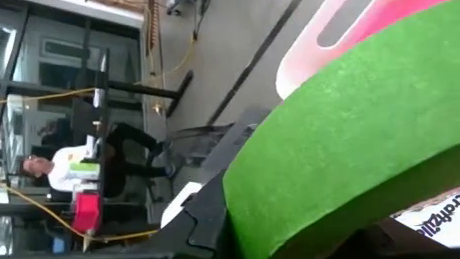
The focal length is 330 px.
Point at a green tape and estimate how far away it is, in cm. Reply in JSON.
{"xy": [423, 115], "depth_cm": 5.0}
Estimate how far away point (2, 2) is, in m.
4.26
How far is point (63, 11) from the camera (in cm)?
474.5
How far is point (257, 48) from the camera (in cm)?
217.9
